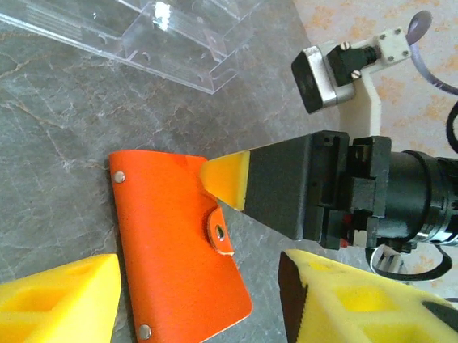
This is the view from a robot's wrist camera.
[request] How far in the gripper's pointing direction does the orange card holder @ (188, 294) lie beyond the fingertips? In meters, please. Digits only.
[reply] 0.05
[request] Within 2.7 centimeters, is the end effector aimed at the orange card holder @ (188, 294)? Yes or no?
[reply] no
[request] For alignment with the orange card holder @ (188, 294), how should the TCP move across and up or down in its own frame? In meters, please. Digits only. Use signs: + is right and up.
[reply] -0.01, -0.07
